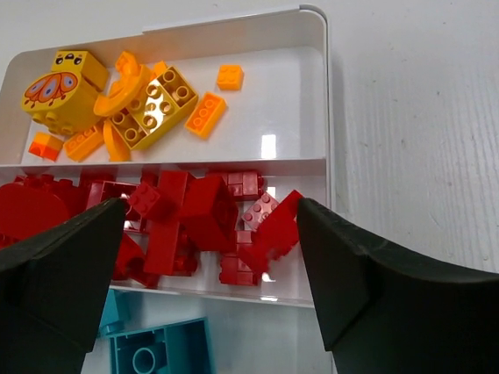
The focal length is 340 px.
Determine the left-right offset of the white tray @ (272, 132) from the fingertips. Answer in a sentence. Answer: For the fingers to line up with the white tray @ (272, 132), the hand should shift 4.2 cm to the right.
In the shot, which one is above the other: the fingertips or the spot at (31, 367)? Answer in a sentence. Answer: In the shot, the fingertips are above the spot at (31, 367).
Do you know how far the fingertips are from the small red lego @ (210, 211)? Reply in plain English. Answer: Straight-line range from the fingertips to the small red lego @ (210, 211): 3.5 cm.
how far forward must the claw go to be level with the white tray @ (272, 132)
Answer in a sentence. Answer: To be level with the white tray @ (272, 132), the gripper must still advance 9.1 cm.
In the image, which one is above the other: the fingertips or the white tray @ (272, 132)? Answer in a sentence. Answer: The white tray @ (272, 132) appears above the fingertips in the image.
